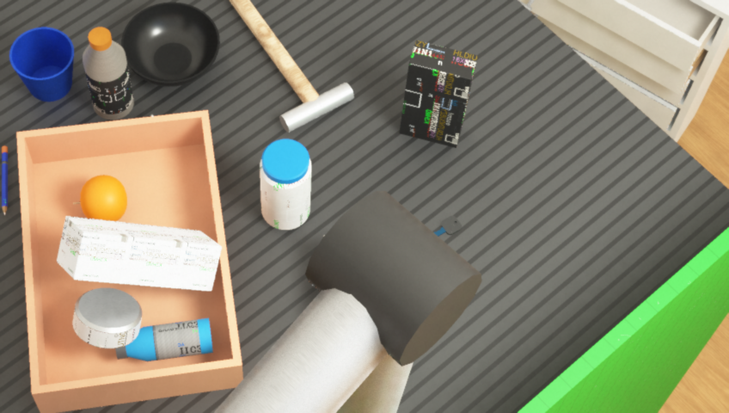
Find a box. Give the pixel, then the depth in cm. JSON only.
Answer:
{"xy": [137, 254], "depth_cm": 171.7}

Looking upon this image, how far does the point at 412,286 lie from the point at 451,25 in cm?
103.2

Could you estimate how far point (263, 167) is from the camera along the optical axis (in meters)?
1.768

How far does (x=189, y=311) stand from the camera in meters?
1.817

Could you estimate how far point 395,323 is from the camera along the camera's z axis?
1.097m

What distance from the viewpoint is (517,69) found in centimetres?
203.1

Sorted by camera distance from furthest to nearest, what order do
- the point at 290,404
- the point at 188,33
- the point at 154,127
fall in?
the point at 188,33 > the point at 154,127 > the point at 290,404

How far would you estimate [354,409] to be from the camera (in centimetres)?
128.9

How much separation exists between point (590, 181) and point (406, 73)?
314 millimetres

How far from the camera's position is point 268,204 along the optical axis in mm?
1830

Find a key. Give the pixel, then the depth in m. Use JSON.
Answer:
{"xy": [449, 226], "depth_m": 1.896}

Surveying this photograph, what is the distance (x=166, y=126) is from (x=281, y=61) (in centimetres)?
21.1

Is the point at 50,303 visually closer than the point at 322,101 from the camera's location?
Yes

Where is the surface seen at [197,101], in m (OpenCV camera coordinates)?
(-0.243, -0.152, 1.976)

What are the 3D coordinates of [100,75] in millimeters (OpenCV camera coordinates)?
(-360, -178, 1853)

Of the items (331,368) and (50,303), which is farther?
(50,303)

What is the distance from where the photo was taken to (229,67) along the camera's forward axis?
2007mm

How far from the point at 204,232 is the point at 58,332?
9.34 inches

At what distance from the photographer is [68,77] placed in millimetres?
1929
